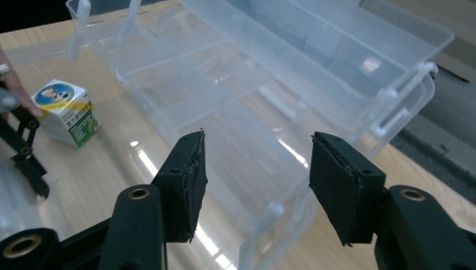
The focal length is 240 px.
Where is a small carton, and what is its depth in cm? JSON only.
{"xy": [70, 120], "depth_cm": 27.4}
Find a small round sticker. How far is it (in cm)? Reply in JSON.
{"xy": [56, 92], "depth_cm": 27.4}
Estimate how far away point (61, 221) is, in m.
0.250
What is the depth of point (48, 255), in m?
0.050
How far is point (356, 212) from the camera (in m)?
0.070
